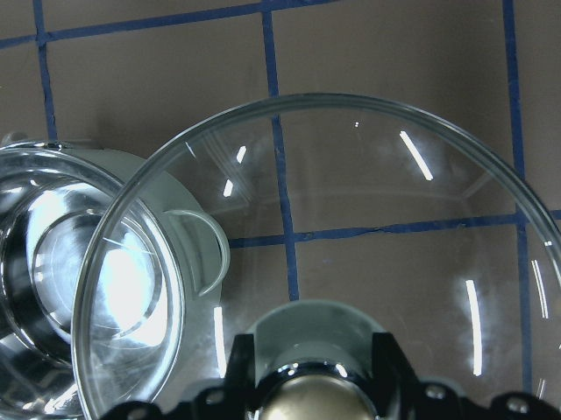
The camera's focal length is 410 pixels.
What distance is the point at <444, 68> from the camera at? Round it. Reply in plain English. Answer: About 40 centimeters.
Report the point-to-point distance between the point at <65, 217> and the point at <444, 68>. Round it. Reply in plain English. Answer: roughly 40 centimeters
which is nearer, the point at <311, 338> or the point at <501, 32>
Reply in plain English. Answer: The point at <311, 338> is nearer the lens.
what depth is the point at <65, 217> at
Round it. Reply in plain English. Answer: The point at <65, 217> sits about 39 centimeters away.
How far away from the viewer does the point at <285, 368> sit? Round it. Reply in plain English. Answer: Approximately 14 centimeters.
